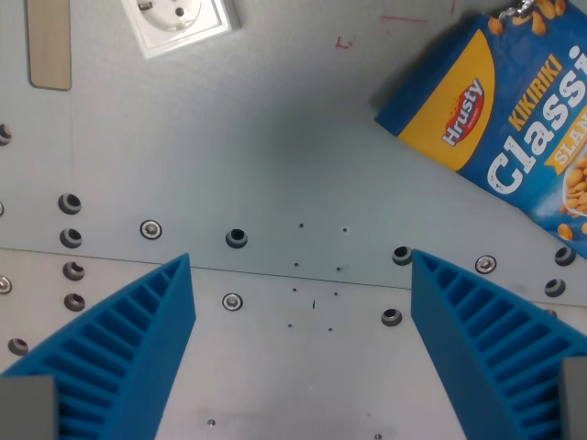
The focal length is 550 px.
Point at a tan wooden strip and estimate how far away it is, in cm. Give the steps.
Pixel: (49, 44)
Opposite edges: (27, 45), (69, 44)
Size in pixels = sqrt((69 - 27)^2 + (45 - 44)^2) = 42 px
True size ≈ 3.1 cm
Distance = focal length * true size / size in pixels = 550 * 3.1 / 42 = 40.6 cm
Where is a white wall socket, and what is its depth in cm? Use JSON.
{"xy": [180, 21], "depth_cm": 35.9}
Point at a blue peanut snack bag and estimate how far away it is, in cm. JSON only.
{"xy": [514, 119], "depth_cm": 39.2}
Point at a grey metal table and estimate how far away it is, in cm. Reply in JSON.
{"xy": [274, 137], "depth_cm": 42.6}
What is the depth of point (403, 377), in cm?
51.1
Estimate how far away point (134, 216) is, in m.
0.451
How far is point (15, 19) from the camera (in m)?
0.394
